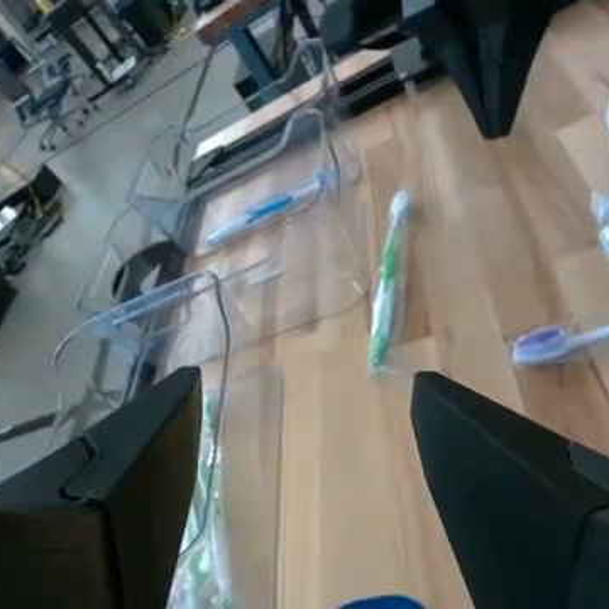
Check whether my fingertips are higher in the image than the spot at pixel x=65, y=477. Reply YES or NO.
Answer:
YES
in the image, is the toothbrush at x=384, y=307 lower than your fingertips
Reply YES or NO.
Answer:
NO
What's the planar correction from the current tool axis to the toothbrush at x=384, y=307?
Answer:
8.3 cm to the right; 8.7 cm down
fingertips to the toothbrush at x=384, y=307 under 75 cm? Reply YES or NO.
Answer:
YES
